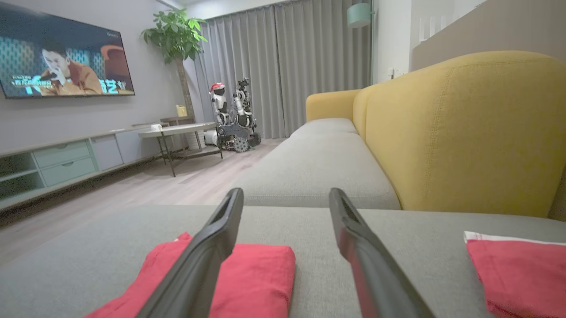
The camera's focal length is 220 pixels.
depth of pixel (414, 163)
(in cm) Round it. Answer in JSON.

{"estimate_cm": 56}

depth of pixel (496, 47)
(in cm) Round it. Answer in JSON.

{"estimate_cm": 68}

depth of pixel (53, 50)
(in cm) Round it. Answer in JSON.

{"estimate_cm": 179}

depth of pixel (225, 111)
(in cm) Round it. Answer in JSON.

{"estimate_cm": 366}

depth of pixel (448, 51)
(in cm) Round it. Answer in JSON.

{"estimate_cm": 101}

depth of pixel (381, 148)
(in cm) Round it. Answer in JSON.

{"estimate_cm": 94}

